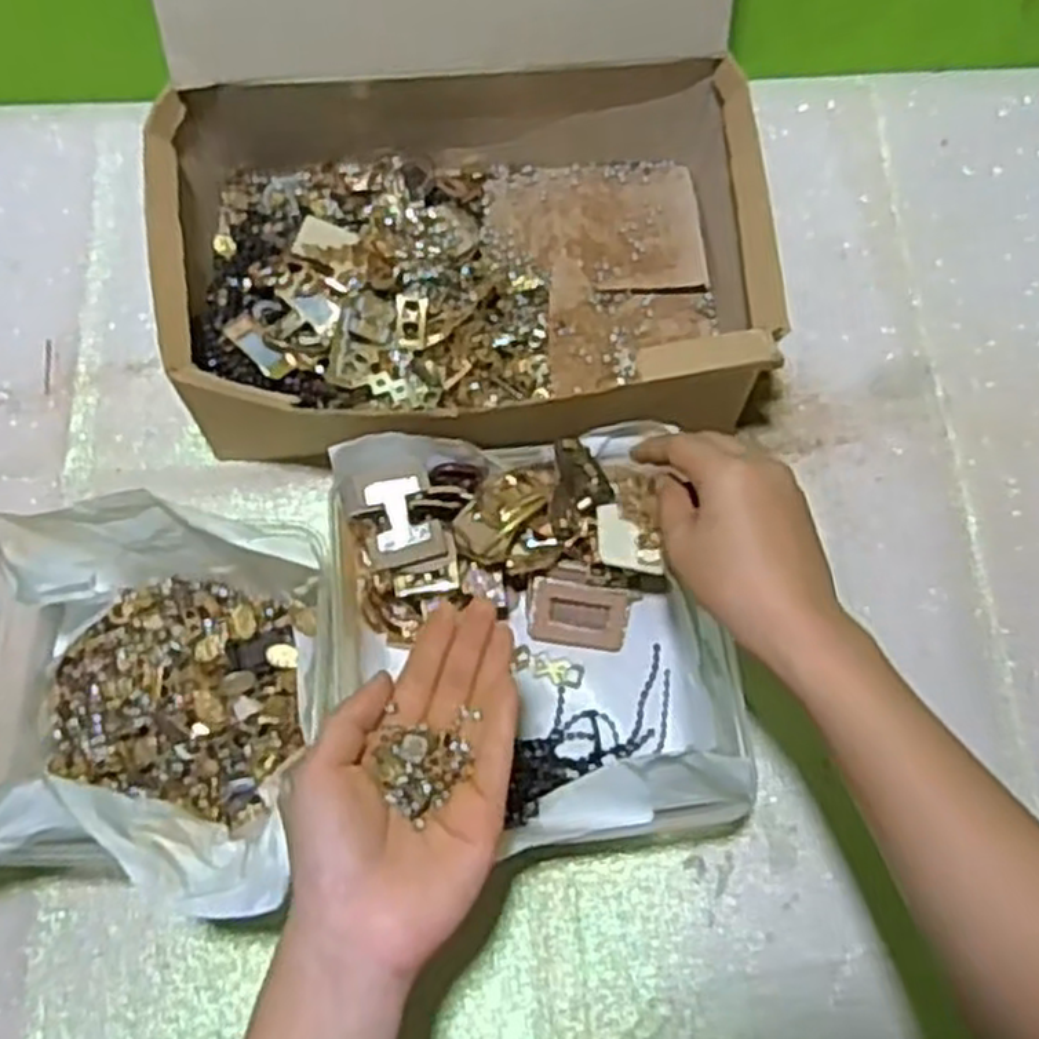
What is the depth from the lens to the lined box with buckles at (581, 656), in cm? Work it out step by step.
Opposite edges: (540, 444), (540, 851)
True size across the view ~ 21.0 cm
Size in pixels = 851 - 444 = 407 px
Focal length ~ 1020 px
Distance = focal length * true size / size in pixels = 1020 * 21.0 / 407 = 52.6 cm
